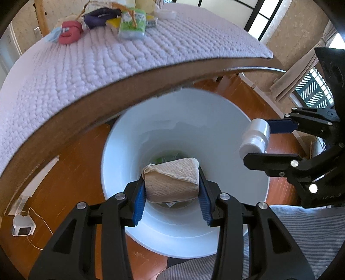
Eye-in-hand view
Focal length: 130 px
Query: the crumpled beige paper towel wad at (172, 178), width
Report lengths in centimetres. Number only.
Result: 3.7
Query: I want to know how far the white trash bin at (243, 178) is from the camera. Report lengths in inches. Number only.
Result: 9.2
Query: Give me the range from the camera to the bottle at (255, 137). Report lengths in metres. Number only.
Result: 0.099
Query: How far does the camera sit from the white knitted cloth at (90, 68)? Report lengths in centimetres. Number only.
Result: 9.9
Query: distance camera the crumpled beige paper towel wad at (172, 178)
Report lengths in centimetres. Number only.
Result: 8.5
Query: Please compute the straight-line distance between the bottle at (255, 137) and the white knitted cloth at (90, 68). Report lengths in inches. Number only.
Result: 6.6
